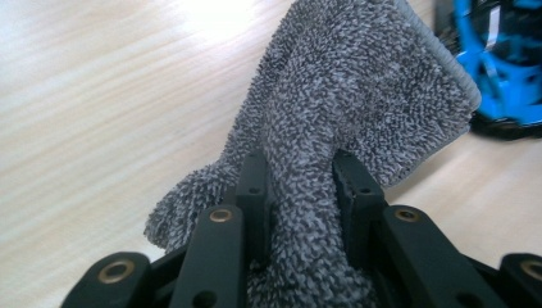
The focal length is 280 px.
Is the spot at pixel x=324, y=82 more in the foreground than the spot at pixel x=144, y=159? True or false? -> true
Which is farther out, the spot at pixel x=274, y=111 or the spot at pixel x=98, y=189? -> the spot at pixel x=98, y=189
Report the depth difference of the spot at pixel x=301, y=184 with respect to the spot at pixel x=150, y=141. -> -6.7 centimetres
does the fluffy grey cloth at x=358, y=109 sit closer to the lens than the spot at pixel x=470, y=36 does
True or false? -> true
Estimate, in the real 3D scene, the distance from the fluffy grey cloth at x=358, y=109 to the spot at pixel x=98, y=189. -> 12.8 centimetres
